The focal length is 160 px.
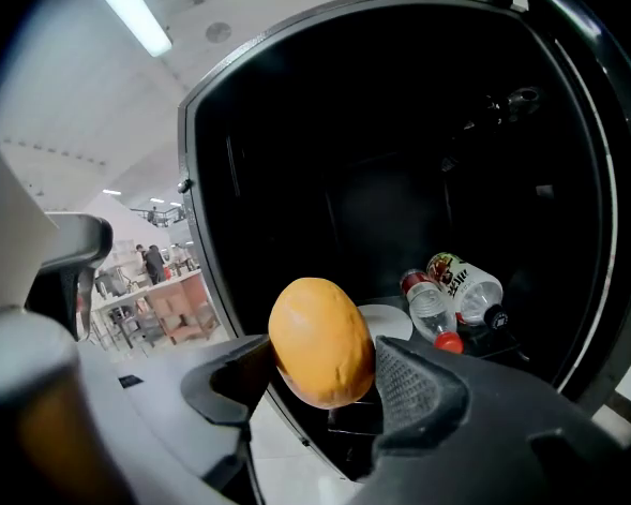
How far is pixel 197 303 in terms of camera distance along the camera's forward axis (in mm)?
1924

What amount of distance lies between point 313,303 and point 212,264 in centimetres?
12.3

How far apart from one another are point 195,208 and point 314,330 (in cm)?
16.7

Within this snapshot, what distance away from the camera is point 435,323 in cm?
19.7

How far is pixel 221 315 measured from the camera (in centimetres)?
16.8

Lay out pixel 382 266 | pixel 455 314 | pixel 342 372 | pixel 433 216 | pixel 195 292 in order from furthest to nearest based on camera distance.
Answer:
pixel 195 292 > pixel 382 266 > pixel 433 216 > pixel 455 314 > pixel 342 372

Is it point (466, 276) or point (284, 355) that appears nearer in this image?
point (284, 355)

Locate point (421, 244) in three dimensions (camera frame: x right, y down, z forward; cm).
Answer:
(25.5, -1.9, 34.8)

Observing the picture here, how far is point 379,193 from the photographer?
357mm

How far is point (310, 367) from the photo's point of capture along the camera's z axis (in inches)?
3.41

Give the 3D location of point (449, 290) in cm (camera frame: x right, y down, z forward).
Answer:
(22.6, 6.2, 22.2)

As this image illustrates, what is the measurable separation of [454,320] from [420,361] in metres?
0.199

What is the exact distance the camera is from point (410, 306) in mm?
256

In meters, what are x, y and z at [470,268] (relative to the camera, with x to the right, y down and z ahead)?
(0.258, 0.025, 0.206)

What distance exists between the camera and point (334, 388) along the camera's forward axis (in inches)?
3.20

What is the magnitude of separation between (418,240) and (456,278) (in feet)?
0.497

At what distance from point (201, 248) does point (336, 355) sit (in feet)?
0.543

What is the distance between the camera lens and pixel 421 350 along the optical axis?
2.74 inches

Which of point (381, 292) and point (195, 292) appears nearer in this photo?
point (381, 292)

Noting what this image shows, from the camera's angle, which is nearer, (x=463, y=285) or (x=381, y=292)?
(x=463, y=285)

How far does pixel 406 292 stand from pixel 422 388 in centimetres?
27.4

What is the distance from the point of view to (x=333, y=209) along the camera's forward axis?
0.411 meters

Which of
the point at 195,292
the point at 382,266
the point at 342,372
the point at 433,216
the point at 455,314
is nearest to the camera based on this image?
the point at 342,372
